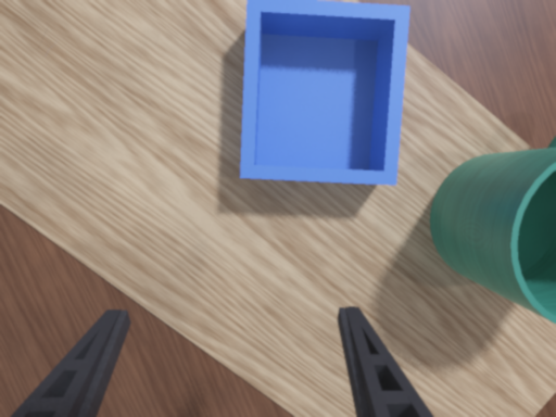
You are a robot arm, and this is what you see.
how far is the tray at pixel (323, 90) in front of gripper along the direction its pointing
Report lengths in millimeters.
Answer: 168 millimeters or so.
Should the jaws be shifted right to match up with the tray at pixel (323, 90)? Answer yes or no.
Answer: Yes.
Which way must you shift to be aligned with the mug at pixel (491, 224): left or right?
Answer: Going by the photo, right.
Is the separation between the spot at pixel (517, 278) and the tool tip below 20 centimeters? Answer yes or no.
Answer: Yes.
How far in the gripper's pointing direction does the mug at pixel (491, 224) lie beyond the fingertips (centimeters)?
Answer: The mug at pixel (491, 224): 6.9 centimeters.
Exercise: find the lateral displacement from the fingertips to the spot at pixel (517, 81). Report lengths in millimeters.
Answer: About 185 millimeters to the right, I think.
